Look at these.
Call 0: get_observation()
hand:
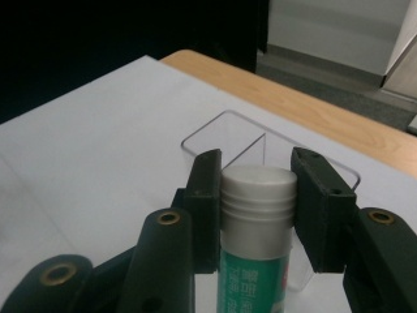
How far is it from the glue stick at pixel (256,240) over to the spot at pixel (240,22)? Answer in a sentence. The 3D distance between the glue stick at pixel (256,240) and the spot at pixel (240,22) comes to 54.5 inches.
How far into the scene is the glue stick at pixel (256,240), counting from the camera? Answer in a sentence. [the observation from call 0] The distance between the lens and the glue stick at pixel (256,240) is 3.5 inches.
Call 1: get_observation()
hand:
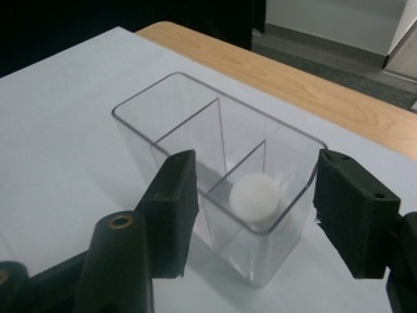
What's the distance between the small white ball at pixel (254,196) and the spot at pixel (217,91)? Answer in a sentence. The small white ball at pixel (254,196) and the spot at pixel (217,91) are 3.2 inches apart.
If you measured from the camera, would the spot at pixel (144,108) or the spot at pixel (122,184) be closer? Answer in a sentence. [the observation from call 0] In the comparison between the spot at pixel (144,108) and the spot at pixel (122,184), the closer to the camera is the spot at pixel (122,184).
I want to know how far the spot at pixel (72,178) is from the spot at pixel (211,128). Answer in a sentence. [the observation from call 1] Going straight from the spot at pixel (72,178) to the spot at pixel (211,128) covers 6.7 inches.
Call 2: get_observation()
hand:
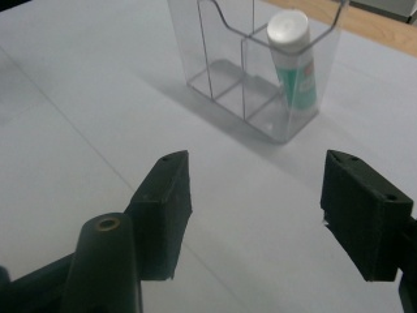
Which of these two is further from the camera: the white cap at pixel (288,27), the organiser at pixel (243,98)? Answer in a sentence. Ranking the white cap at pixel (288,27) and the organiser at pixel (243,98) by depth, the farther comes out as the organiser.
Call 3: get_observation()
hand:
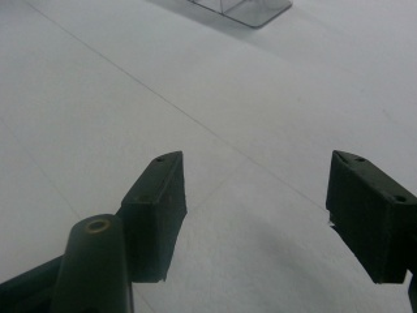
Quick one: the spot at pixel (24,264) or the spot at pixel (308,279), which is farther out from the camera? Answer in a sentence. Of the pair the spot at pixel (308,279) and the spot at pixel (24,264), the one farther out is the spot at pixel (24,264).
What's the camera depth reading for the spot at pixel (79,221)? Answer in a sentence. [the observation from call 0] The spot at pixel (79,221) lies at roughly 12.4 inches from the camera.
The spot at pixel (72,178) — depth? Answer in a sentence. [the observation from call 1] In camera coordinates, the spot at pixel (72,178) has a depth of 11.6 inches.
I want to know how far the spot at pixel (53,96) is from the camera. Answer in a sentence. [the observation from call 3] The depth at the spot at pixel (53,96) is 9.1 inches.
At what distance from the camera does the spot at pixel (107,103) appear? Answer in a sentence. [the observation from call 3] The spot at pixel (107,103) has a depth from the camera of 8.7 inches.
